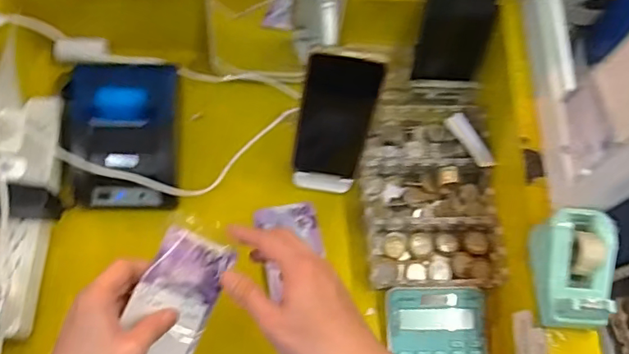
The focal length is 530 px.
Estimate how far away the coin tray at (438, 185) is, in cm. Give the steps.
Endpoints: (409, 81), (431, 285)
Real size ≈ 23.4 cm
Size in pixels = √((431 - 409)² + (285 - 81)²) = 205 px
Depth = focal length · real size / size in pixels = 530 · 23.4 / 205 = 60.5 cm
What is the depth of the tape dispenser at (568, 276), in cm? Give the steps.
Endpoints: (573, 208), (573, 329)
Real size ≈ 10.7 cm
Size in pixels = 329 - 208 = 121 px
Depth = focal length · real size / size in pixels = 530 · 10.7 / 121 = 46.9 cm
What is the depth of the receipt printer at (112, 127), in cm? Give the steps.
Endpoints: (121, 63), (121, 210)
Real size ≈ 16.1 cm
Size in pixels = 210 - 63 = 147 px
Depth = focal length · real size / size in pixels = 530 · 16.1 / 147 = 58.0 cm
